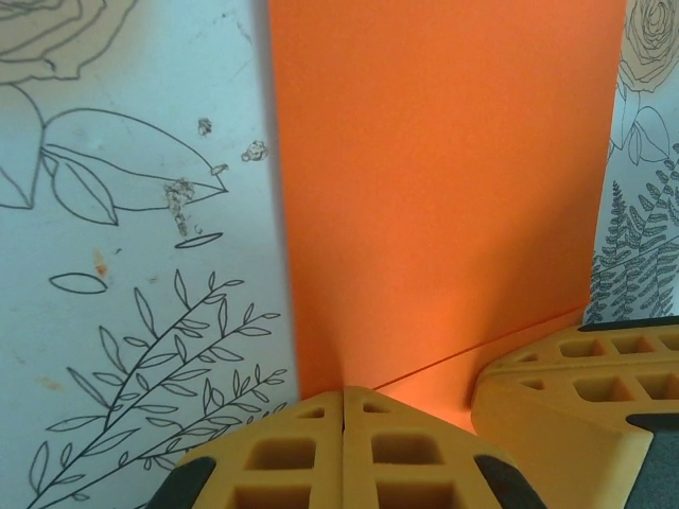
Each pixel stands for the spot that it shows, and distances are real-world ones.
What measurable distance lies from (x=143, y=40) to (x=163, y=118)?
0.036ft

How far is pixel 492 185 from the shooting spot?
10.0 cm

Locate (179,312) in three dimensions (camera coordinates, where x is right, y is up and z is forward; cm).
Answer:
(-2.7, -1.0, 7.2)

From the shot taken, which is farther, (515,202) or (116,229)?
(515,202)

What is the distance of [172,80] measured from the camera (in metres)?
0.06

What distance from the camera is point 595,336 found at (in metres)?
0.12

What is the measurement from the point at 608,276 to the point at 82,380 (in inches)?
5.79

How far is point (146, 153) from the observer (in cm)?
6.4

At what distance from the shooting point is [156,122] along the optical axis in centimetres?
6.3

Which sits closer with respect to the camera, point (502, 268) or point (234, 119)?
point (234, 119)

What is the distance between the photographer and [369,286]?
9.0cm

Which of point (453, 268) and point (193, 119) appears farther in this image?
point (453, 268)

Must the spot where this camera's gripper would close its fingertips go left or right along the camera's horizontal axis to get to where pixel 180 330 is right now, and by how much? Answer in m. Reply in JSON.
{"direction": "left", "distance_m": 0.029}

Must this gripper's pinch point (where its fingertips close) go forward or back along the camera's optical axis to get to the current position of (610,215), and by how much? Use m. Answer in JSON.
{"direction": "forward", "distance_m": 0.033}

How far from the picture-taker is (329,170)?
0.259 ft

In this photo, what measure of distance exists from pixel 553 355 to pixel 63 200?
117mm

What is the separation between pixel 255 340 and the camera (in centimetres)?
8.0

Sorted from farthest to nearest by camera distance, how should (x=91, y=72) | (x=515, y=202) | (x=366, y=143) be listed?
(x=515, y=202)
(x=366, y=143)
(x=91, y=72)

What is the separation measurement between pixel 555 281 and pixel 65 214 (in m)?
0.12

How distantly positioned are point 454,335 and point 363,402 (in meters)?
0.04

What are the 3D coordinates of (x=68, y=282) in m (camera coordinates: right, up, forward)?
(-0.041, -0.004, 0.063)

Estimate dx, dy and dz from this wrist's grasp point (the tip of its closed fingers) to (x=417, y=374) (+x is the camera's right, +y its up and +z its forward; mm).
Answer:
(19, 5, 10)

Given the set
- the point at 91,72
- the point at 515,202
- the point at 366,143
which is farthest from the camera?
the point at 515,202

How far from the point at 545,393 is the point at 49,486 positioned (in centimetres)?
10.1

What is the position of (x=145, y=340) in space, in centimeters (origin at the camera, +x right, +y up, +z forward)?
(-3.2, -1.5, 7.1)

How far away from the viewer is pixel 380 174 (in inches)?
3.32

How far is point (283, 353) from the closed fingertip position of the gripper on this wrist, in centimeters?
2.1
